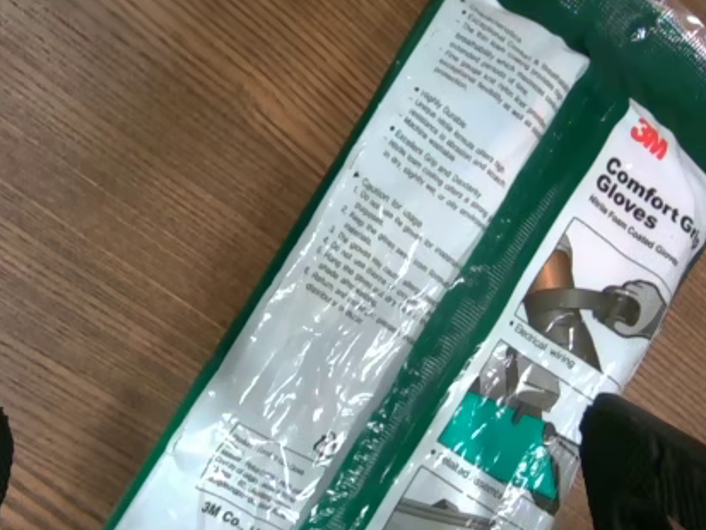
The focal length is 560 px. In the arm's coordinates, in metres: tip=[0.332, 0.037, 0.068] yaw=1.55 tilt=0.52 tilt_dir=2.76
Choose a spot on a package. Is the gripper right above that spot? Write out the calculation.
Package: pixel (511, 219)
Going straight down, the gripper lands at: (250, 355)
Gap right in the image ≈ 0.085 m
Gap up in the image ≈ 0.041 m
Image right, in the arm's axes = (cos(yaw), sin(yaw)) = (cos(1.55), sin(1.55)) = (0.021, 1.000)
Image up, in the arm's axes = (-sin(yaw), cos(yaw)) = (-1.000, 0.021)
Move = gap right × image right + gap up × image up = 0.085 × (0.021, 1.000) + 0.041 × (-1.000, 0.021) = (-0.039, 0.086) m
Target = tip + move = (0.332, 0.037) + (-0.039, 0.086) = (0.293, 0.123) m
Length of the move = √((-0.039)² + 0.086²) = 0.094 m
Lined up (within 0.02 m)? 0.094 ≥ 0.02, so no
